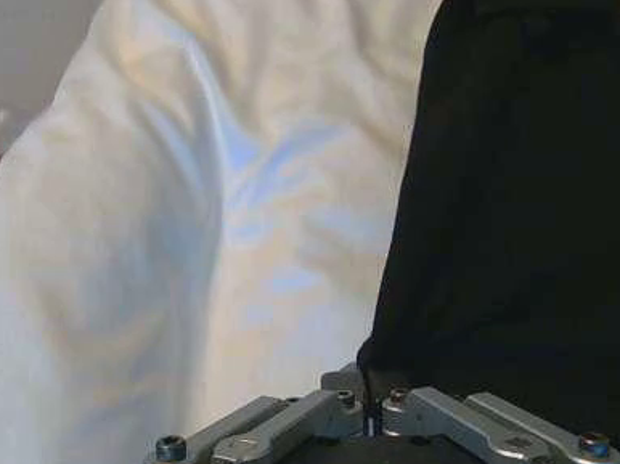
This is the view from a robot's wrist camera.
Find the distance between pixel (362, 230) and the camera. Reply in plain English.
The estimated depth of pixel (362, 230) from the camera is 36.3 cm.
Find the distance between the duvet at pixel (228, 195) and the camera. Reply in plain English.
The estimated depth of the duvet at pixel (228, 195) from the camera is 42.3 cm.
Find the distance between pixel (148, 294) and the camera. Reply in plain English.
The estimated depth of pixel (148, 294) from the camera is 34.2 cm.
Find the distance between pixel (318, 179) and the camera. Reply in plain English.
The estimated depth of pixel (318, 179) from the camera is 39.4 cm.
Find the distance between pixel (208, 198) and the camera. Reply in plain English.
The estimated depth of pixel (208, 198) from the camera is 41.6 cm.
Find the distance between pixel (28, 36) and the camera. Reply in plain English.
The estimated depth of pixel (28, 36) from the camera is 85.9 cm.
